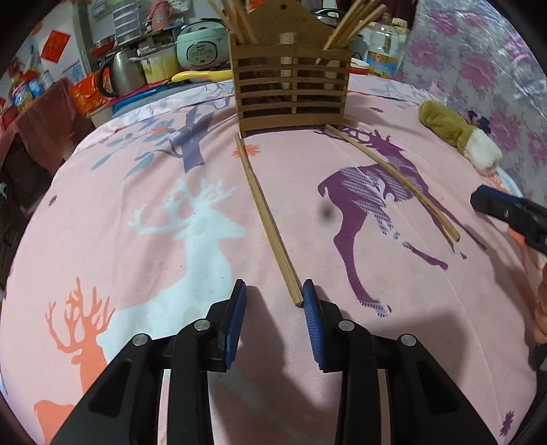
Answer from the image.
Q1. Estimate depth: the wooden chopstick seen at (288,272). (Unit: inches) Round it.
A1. About 5 inches

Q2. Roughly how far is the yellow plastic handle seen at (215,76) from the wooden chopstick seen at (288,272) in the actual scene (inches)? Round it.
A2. About 23 inches

